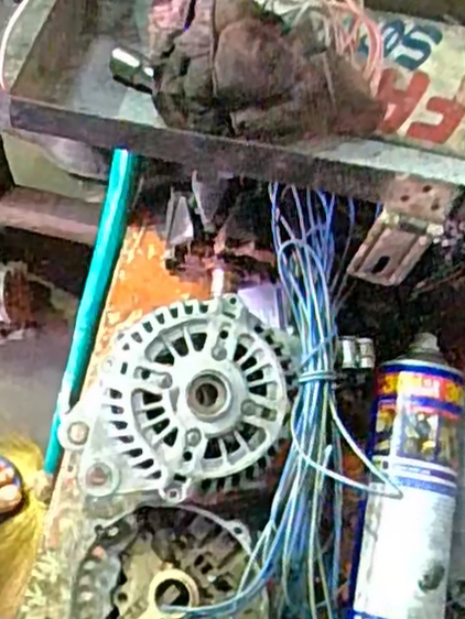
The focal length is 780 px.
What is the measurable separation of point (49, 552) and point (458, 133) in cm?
45.1

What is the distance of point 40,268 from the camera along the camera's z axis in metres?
1.178

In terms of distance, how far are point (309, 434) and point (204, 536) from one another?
11.8cm

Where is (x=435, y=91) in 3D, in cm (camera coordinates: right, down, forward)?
(14.6, -15.7, 56.9)

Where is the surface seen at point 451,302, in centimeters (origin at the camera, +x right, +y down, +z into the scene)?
(17.4, -0.6, 63.3)

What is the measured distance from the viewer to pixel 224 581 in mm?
575

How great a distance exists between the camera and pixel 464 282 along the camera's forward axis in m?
0.622

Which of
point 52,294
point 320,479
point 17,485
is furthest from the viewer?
point 52,294

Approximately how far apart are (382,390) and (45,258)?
2.367ft

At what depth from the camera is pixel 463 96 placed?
1.876ft

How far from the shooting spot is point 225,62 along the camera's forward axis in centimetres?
50.7

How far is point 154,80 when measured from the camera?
0.552m

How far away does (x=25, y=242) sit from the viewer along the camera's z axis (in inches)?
45.68

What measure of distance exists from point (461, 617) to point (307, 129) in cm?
39.0

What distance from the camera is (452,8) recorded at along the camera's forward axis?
571 millimetres

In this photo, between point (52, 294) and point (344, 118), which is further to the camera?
point (52, 294)

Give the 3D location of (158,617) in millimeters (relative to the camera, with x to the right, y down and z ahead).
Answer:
(-55, 227, 574)

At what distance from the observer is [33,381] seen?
1.131 meters

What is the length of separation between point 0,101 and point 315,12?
0.299m

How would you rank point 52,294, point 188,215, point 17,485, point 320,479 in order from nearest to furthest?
point 320,479 < point 188,215 < point 17,485 < point 52,294

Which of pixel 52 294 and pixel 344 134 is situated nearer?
pixel 344 134

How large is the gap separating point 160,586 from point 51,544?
10.7 cm
